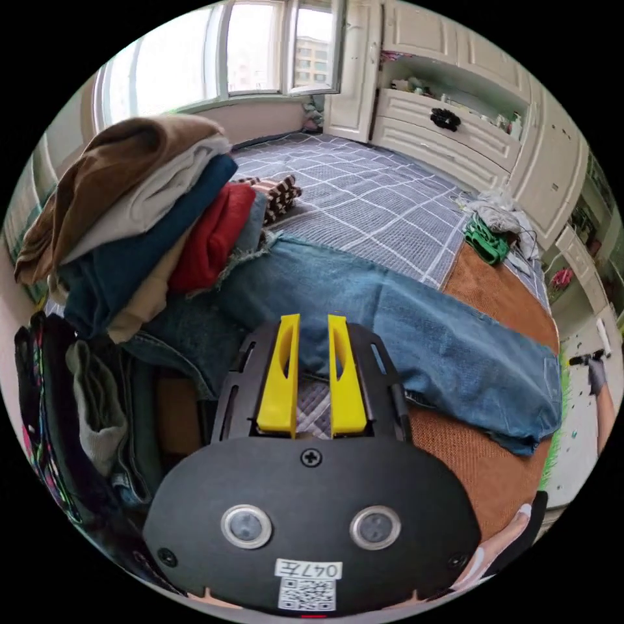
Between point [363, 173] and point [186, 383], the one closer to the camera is point [186, 383].
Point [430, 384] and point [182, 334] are 44.4 centimetres apart.
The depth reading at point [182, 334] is 19.7 centimetres.
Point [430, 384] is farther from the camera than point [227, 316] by 6.6 centimetres.
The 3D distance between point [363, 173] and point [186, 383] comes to 136.6 centimetres.
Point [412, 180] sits 103.4 centimetres from the camera.
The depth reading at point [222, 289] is 25.2 centimetres.
